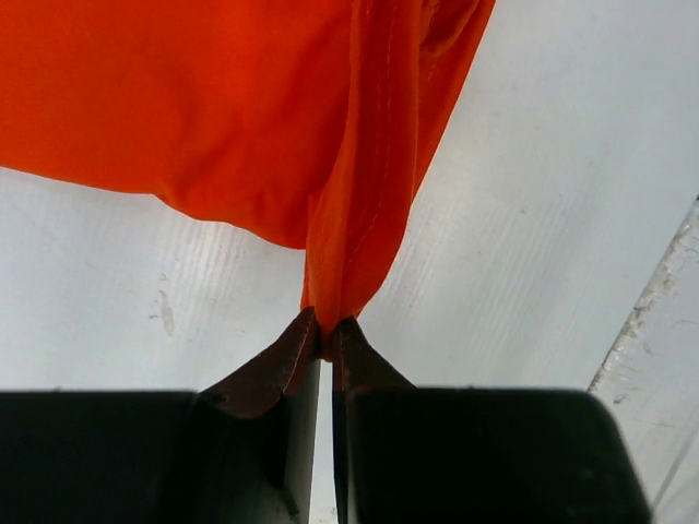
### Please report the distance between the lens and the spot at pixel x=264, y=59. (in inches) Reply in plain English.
Seen from the camera, the spot at pixel x=264, y=59 lies at a depth of 8.3 inches.

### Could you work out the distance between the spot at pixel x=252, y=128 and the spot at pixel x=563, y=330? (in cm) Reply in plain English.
The spot at pixel x=252, y=128 and the spot at pixel x=563, y=330 sit about 23.3 centimeters from each other.

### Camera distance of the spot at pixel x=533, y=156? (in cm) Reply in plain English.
The z-distance from the camera to the spot at pixel x=533, y=156 is 24.7 centimeters.

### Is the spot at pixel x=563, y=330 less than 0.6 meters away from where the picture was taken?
Yes.

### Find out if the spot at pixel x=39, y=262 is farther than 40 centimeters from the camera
No.

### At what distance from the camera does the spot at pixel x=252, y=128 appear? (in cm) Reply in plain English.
Measured from the camera, the spot at pixel x=252, y=128 is 22.0 centimeters away.

